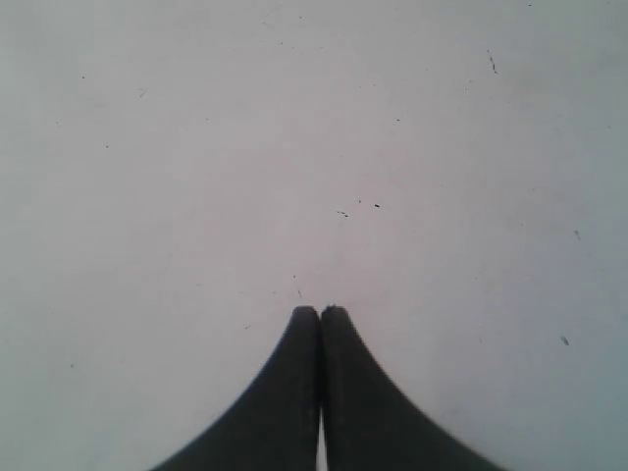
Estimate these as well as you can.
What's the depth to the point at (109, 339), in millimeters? 284 mm.
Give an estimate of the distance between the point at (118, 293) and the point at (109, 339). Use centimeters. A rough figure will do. 3 cm.
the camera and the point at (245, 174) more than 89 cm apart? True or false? False.
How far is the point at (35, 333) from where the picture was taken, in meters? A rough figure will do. 0.29 m.
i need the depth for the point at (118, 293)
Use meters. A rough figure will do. 0.30 m.
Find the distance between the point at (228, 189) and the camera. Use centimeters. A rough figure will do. 36 cm.
